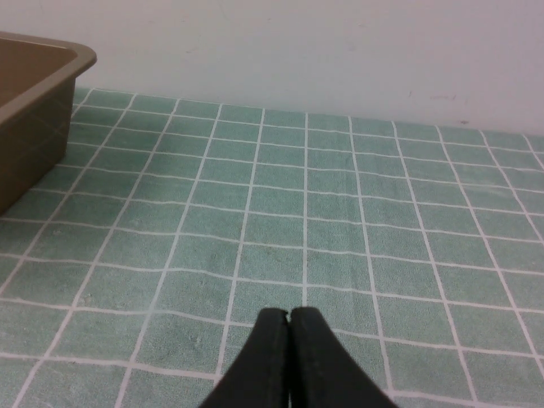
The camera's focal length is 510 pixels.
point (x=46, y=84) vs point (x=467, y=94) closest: point (x=46, y=84)
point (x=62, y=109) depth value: 412 millimeters
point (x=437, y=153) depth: 536 millimeters
